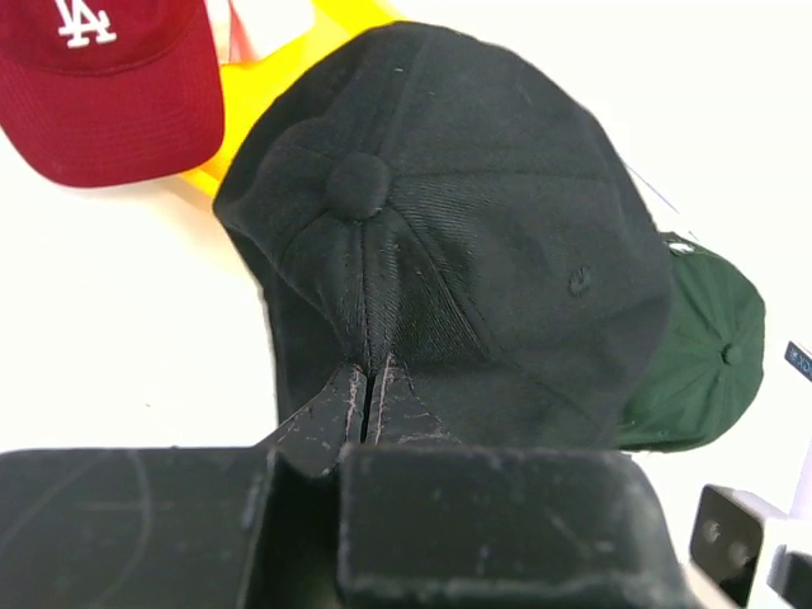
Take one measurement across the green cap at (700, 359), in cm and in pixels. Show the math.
Actual size ≈ 14.5 cm
Endpoints: (679, 449), (724, 259)
Size in the image = √((724 − 679)² + (449 − 259)²) = 195 px
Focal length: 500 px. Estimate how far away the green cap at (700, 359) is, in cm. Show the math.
Depth = focal length × actual size ÷ size in the image = 500 × 14.5 ÷ 195 = 37.2 cm
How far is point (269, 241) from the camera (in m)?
0.150
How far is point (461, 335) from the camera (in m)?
0.146
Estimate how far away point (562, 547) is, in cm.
3.0
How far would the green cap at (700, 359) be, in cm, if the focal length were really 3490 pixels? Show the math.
Depth = focal length × actual size ÷ size in the image = 3490 × 14.5 ÷ 195 = 259.5 cm
